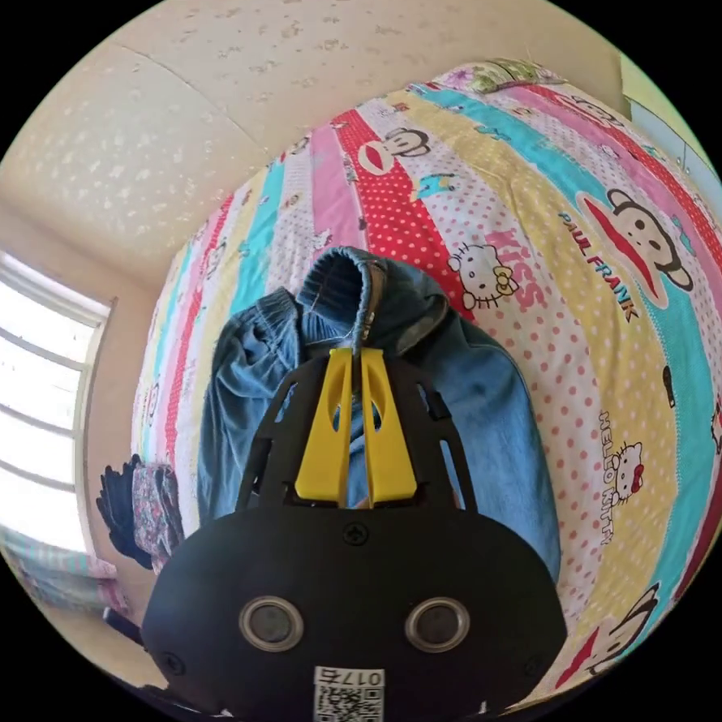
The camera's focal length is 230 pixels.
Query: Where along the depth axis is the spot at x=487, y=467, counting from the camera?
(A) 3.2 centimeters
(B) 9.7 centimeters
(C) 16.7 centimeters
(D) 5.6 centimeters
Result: C
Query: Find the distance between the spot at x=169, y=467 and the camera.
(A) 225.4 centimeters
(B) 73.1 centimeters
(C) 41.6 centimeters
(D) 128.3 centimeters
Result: C
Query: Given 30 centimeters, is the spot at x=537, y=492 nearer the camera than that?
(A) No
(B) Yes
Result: B
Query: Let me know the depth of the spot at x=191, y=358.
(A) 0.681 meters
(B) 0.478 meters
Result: B
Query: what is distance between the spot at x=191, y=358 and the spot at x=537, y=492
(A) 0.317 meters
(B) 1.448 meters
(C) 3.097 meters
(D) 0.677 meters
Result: D
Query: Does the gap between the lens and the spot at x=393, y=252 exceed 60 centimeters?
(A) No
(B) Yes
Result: A
